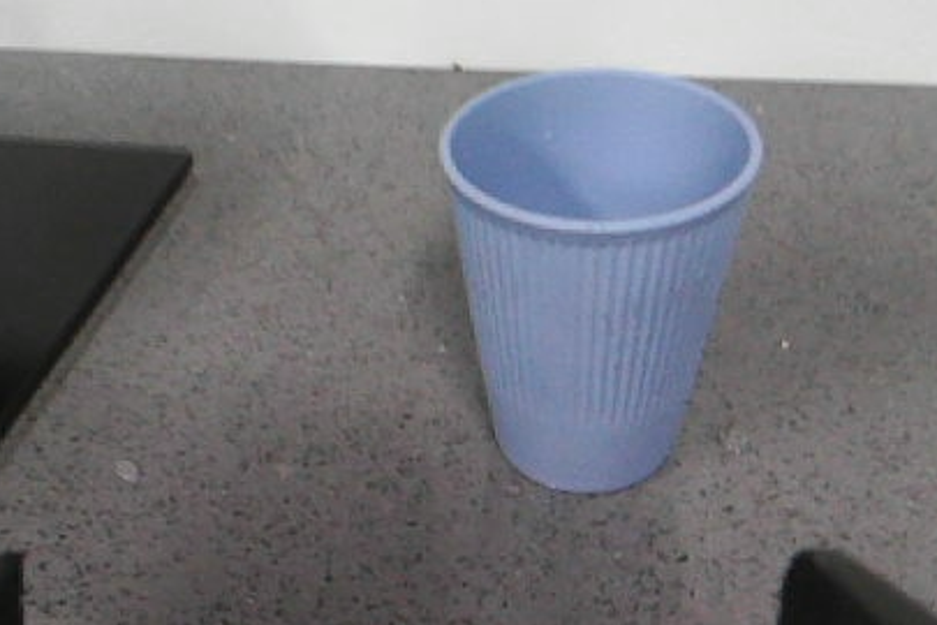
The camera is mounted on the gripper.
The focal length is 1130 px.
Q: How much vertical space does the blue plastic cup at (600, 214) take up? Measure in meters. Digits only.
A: 0.109
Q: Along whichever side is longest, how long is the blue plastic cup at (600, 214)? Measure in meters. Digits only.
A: 0.121
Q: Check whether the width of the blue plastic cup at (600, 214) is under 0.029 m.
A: Nope.
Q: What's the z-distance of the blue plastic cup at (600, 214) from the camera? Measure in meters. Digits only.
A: 0.329
